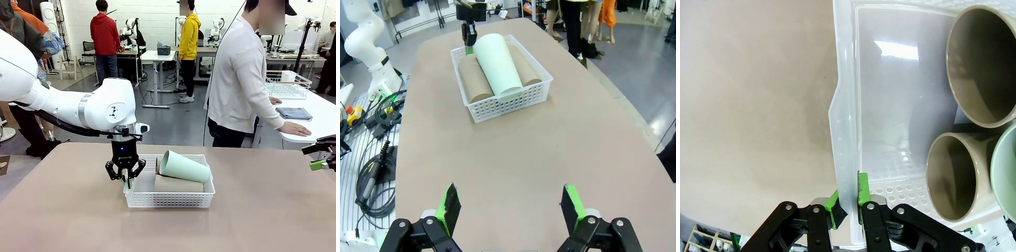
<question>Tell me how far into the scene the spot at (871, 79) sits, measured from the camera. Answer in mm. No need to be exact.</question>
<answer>180</answer>
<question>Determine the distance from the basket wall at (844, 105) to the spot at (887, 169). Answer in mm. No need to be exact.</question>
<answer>151</answer>
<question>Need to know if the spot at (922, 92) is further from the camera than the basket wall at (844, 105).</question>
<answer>yes</answer>
